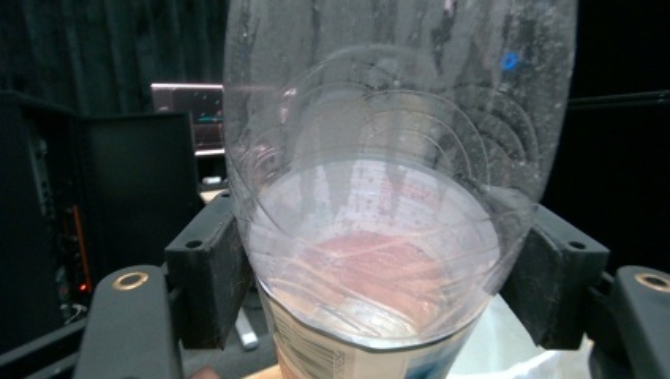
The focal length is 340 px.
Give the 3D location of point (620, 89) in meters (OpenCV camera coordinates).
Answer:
(0.954, -0.337, 1.139)

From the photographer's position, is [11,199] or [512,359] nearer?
[512,359]

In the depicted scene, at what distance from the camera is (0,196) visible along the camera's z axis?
104.1 cm

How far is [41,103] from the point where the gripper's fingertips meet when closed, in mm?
1545

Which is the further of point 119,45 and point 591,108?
point 119,45

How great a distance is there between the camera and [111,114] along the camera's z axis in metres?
1.590

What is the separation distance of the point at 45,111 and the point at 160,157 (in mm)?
414

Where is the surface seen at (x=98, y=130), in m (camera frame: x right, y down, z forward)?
(-1.008, -0.254, 1.450)

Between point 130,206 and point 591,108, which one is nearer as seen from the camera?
point 591,108

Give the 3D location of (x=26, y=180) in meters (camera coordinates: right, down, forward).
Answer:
(-0.986, -0.029, 1.085)

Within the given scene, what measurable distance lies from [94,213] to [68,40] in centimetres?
76.1

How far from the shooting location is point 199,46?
5.611ft

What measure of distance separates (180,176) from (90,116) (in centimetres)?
44.5

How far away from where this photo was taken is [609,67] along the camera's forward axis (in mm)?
1162

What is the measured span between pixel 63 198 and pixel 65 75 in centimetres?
53.9

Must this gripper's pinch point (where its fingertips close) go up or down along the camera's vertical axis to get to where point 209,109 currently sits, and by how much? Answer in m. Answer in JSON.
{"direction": "up", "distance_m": 0.370}

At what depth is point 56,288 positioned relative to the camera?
1.156m

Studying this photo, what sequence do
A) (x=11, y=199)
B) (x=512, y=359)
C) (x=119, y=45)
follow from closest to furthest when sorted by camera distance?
(x=512, y=359)
(x=11, y=199)
(x=119, y=45)

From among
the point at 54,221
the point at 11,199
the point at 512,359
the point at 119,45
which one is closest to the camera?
the point at 512,359

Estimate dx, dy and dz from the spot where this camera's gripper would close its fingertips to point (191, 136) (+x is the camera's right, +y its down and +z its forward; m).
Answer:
(-0.636, -0.241, 1.384)

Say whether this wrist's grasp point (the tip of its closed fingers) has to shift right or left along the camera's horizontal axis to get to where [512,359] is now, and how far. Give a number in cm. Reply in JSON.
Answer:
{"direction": "right", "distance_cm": 16.2}

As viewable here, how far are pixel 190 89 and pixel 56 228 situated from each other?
798mm

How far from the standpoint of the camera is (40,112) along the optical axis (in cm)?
124.5

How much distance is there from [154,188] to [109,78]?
22.37 inches

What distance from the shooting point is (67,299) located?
1.354 m

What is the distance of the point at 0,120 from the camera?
1.034 m

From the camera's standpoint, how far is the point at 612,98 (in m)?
1.036
